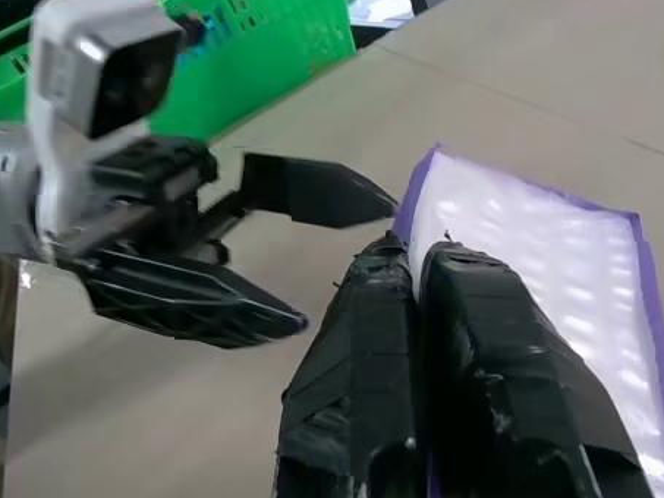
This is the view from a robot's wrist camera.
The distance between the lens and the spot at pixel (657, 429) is 11 cm.
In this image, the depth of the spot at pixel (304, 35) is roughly 55 cm.
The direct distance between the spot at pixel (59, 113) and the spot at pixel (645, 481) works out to 20 cm.
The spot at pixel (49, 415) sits 33 cm from the camera.
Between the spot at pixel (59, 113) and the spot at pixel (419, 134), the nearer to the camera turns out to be the spot at pixel (59, 113).
